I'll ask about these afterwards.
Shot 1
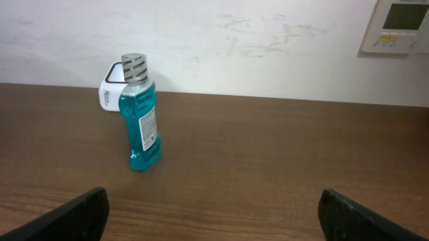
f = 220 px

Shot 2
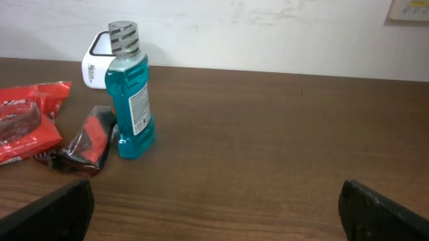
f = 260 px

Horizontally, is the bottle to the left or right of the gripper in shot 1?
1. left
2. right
1
